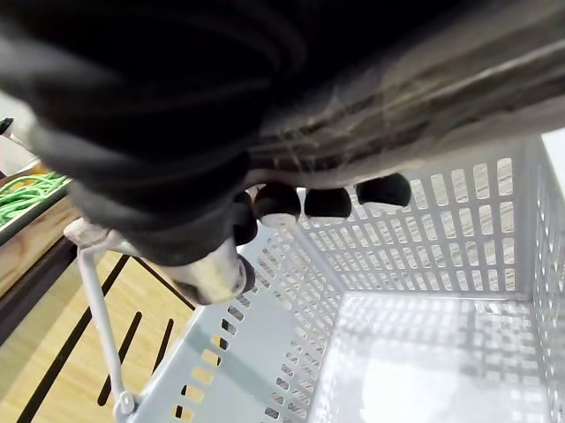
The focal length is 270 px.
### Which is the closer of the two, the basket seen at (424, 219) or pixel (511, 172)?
pixel (511, 172)

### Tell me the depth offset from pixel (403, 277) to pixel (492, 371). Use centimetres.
approximately -7.4 cm

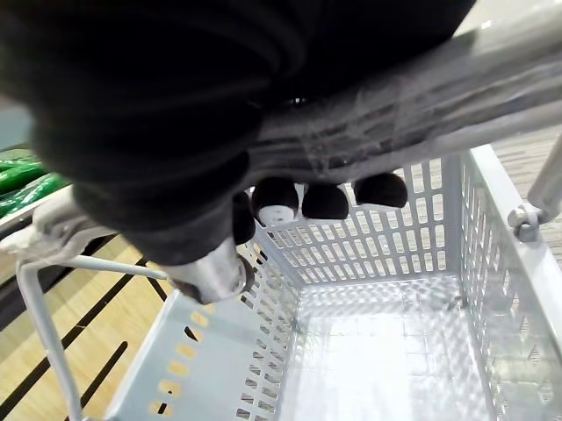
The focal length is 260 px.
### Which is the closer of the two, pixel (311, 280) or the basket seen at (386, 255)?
the basket seen at (386, 255)

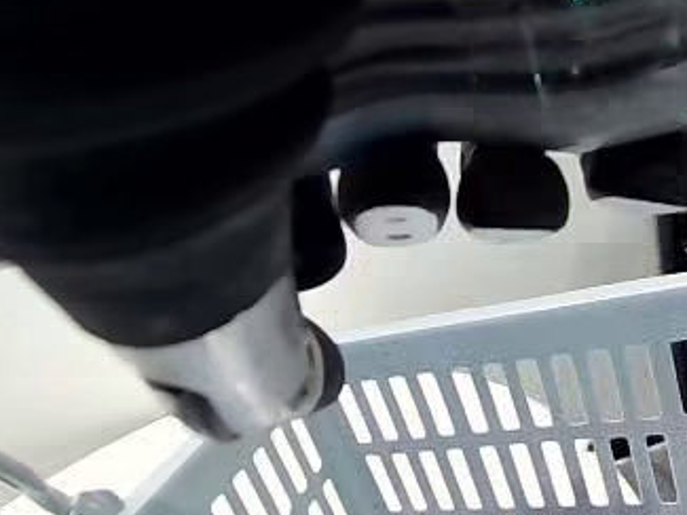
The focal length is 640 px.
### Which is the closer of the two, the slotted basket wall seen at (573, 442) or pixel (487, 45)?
pixel (487, 45)

